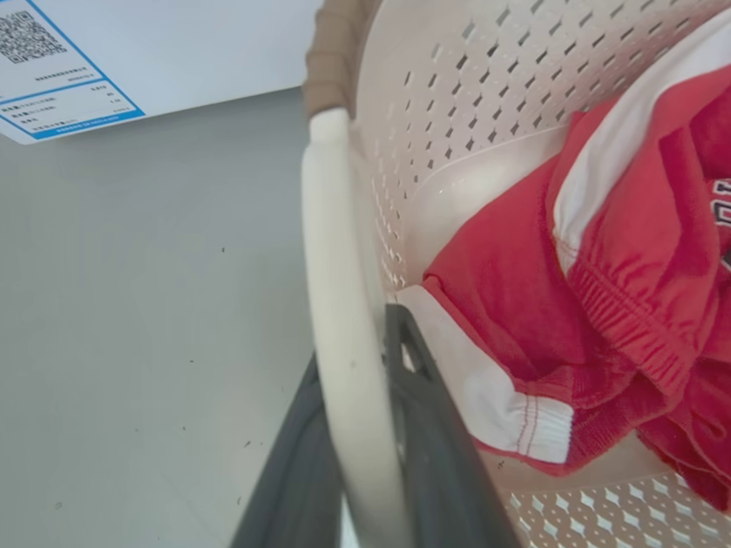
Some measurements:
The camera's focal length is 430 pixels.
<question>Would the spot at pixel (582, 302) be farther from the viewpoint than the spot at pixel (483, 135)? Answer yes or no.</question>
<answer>no</answer>
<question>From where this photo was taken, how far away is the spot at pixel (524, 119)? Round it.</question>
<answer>Depth: 20 centimeters.</answer>
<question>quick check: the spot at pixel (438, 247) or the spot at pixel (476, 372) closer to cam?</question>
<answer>Closer: the spot at pixel (476, 372)</answer>
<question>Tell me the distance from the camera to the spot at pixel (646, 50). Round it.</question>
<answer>Estimated at 18 centimeters.</answer>
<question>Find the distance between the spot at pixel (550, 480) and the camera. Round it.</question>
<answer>The camera is 20 centimeters from the spot at pixel (550, 480).</answer>
